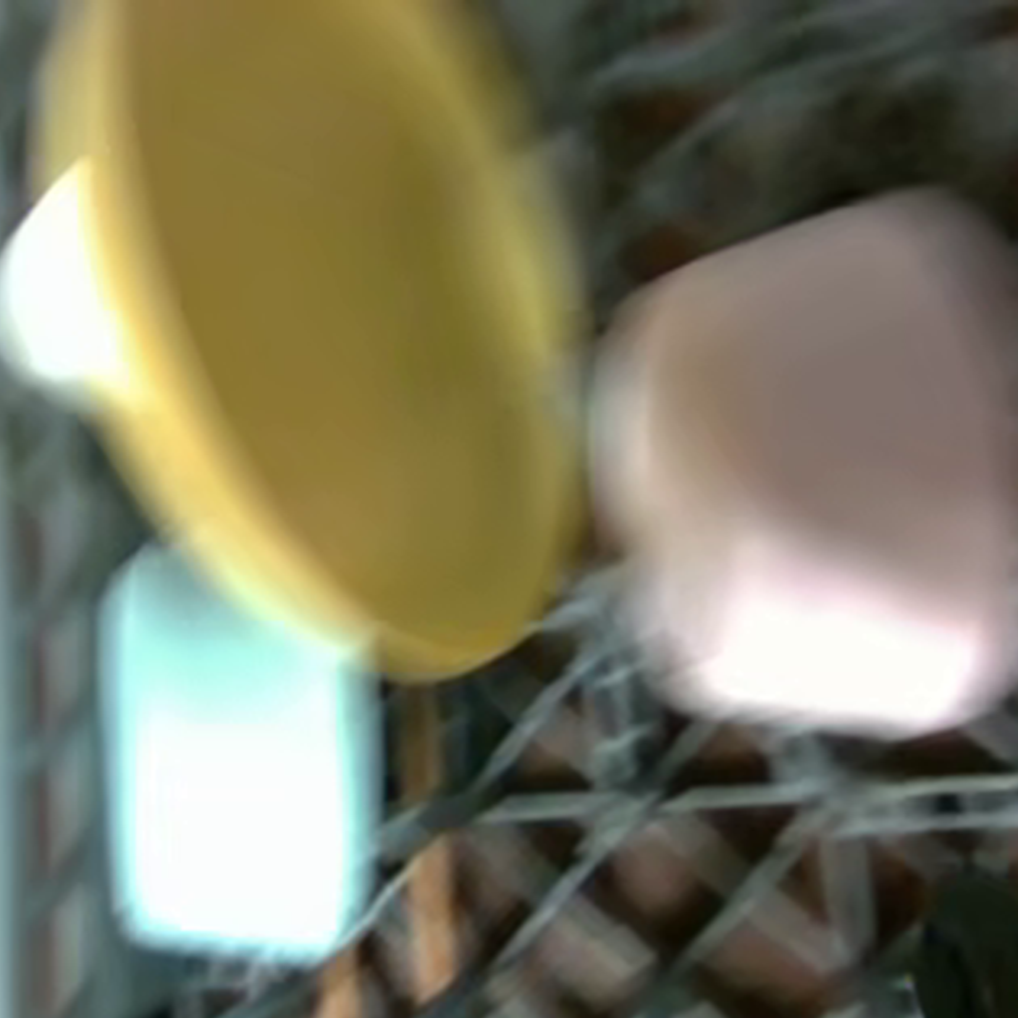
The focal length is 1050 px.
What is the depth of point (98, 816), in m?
0.308
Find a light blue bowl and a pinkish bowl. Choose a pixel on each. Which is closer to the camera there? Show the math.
Light blue bowl: at (227, 793), depth ≈ 23.5 cm
Pinkish bowl: at (825, 454), depth ≈ 18.8 cm
Comparison: 18.8 < 23.5
Closer to the camera: pinkish bowl
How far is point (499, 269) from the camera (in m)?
0.283
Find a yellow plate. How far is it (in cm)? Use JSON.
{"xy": [292, 292], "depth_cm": 21.0}
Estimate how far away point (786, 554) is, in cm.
19.2
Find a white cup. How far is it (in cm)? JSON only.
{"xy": [43, 292], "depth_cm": 27.7}
